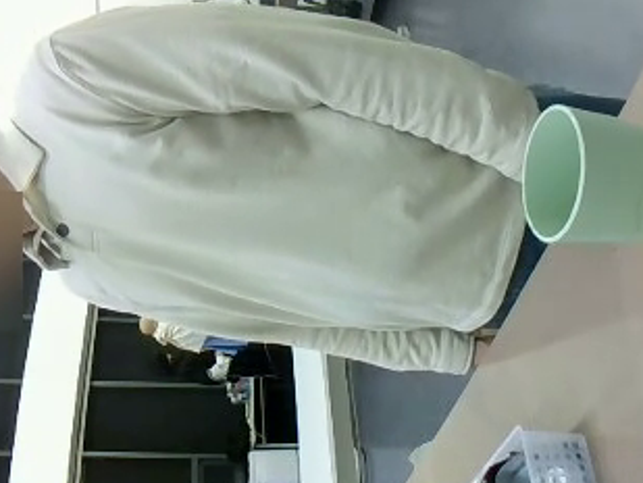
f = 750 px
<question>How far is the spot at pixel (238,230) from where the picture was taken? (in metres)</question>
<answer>about 0.86 metres</answer>
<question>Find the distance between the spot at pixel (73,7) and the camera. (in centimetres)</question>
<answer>about 515 centimetres</answer>
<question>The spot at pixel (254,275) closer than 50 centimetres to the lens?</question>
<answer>no</answer>
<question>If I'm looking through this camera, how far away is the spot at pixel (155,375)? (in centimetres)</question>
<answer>about 625 centimetres</answer>
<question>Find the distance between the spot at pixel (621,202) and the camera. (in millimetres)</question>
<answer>about 430 millimetres</answer>
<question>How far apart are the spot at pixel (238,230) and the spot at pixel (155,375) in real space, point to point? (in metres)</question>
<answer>about 5.67 metres</answer>
